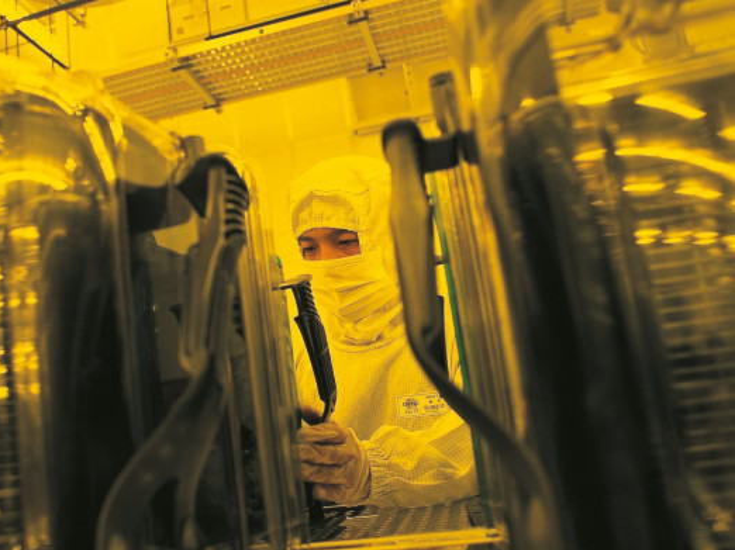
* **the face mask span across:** 0.19 meters.
